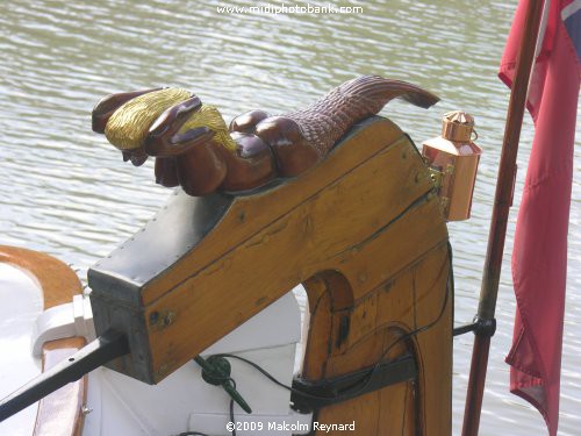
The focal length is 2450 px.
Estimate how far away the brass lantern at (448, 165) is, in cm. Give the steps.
Opposite edges: (444, 116), (468, 218)
Actual size ≈ 22.9 cm
Size in pixels = √((468 - 444)² + (218 - 116)²) = 105 px
Distance from the camera = focal length × actual size / size in pixels = 2450 × 22.9 / 105 = 534.3 cm
